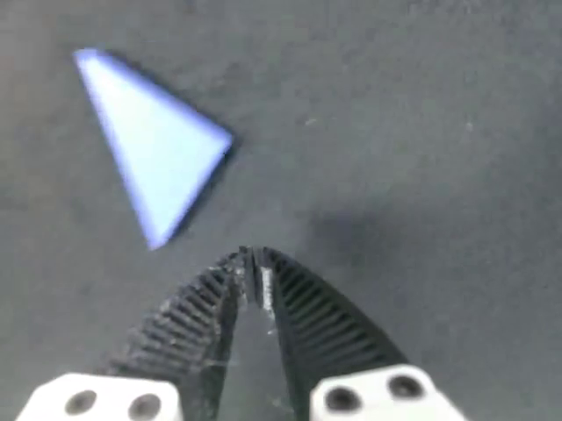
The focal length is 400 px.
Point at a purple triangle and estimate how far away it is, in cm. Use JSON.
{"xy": [154, 145], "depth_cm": 12.5}
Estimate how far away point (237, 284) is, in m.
0.116
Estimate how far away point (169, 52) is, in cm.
12.1
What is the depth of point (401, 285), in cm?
15.8
